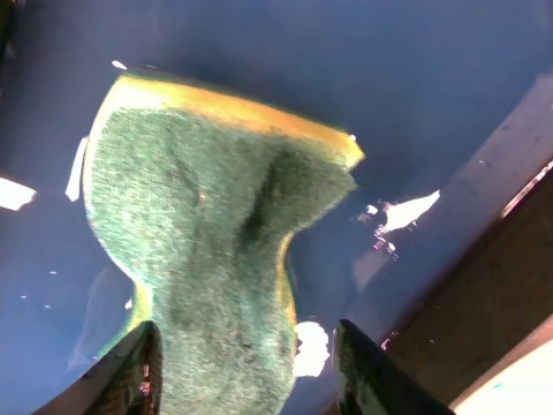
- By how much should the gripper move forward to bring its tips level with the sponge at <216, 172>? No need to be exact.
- Still 2 cm.
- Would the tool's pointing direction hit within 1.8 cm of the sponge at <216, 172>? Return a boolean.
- false
